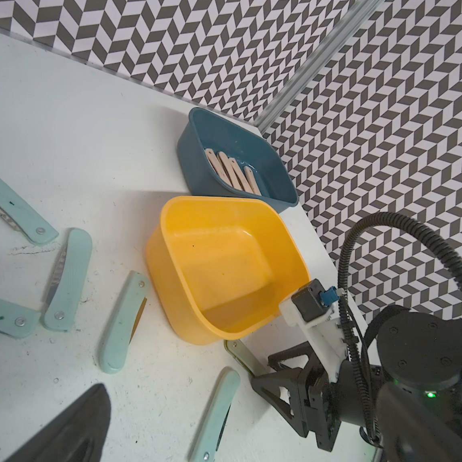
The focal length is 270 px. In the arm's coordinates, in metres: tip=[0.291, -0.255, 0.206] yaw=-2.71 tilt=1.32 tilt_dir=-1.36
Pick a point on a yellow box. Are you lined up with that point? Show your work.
Yellow box: at (225, 265)
Spot straight below the gripper: (71, 456)
Error right in the picture: about 0.137 m
Error up in the picture: about 0.230 m
Picture right, in the arm's axes = (cos(yaw), sin(yaw)) = (cos(-2.71), sin(-2.71)) = (-0.908, -0.418)
Picture up, in the arm's axes = (-sin(yaw), cos(yaw)) = (0.418, -0.908)
Move = error right * picture right + error up * picture up = 0.137 * (-0.908, -0.418) + 0.230 * (0.418, -0.908) = (-0.028, -0.266) m
Target = tip + move = (0.291, -0.255) + (-0.028, -0.266) = (0.263, -0.521) m
Length of the move = sqrt((-0.028)^2 + (-0.266)^2) = 0.267 m
Lined up (within 0.02 m)? 0.267 >= 0.02, so no
